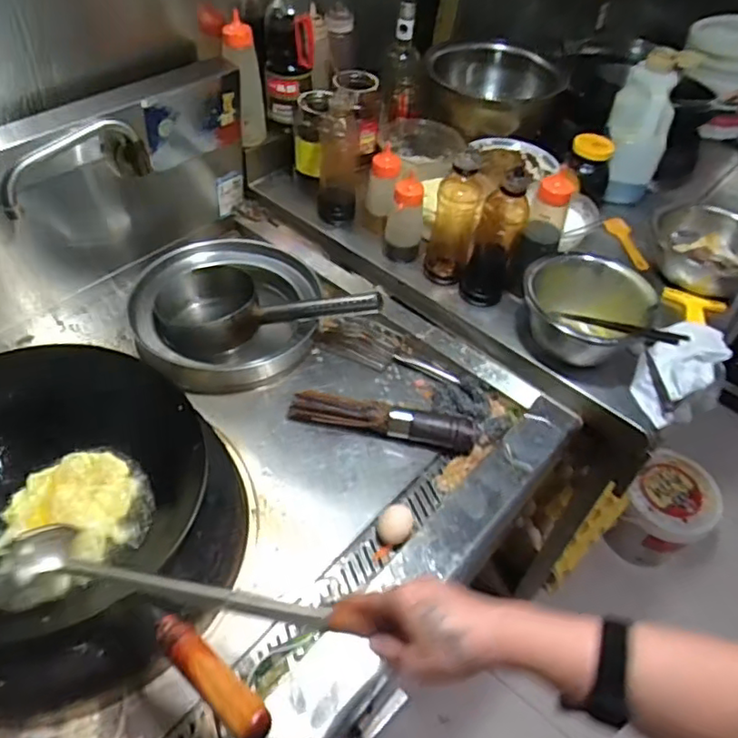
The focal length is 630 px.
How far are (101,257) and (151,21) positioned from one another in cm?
47.1

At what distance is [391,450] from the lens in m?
0.911

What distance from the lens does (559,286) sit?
0.928m

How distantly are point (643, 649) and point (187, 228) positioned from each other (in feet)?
3.379

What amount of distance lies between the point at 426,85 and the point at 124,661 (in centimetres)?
109.0

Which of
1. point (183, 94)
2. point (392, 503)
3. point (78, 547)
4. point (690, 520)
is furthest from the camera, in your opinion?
point (690, 520)

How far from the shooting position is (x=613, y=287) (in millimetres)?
907

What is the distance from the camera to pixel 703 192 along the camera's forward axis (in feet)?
4.336

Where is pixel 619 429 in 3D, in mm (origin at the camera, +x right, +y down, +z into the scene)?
(355, 86, 889)

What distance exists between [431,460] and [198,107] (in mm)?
662

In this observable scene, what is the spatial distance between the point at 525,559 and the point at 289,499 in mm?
664

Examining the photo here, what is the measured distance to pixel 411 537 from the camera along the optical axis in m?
0.806

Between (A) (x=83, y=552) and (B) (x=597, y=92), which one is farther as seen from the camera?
(B) (x=597, y=92)

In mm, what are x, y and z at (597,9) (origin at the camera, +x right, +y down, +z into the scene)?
(636, -999, 1744)

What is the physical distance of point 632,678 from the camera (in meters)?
0.398

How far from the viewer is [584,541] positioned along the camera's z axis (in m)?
1.321

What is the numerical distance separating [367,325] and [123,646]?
616 mm

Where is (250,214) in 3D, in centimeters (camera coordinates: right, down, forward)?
(-22.7, -29.4, 119.7)

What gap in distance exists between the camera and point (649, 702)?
1.270 ft

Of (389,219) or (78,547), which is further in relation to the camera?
(389,219)

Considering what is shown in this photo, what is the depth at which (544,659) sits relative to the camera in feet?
1.397

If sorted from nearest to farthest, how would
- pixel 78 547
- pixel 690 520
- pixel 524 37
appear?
pixel 78 547 → pixel 690 520 → pixel 524 37

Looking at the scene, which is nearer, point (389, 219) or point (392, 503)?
point (392, 503)
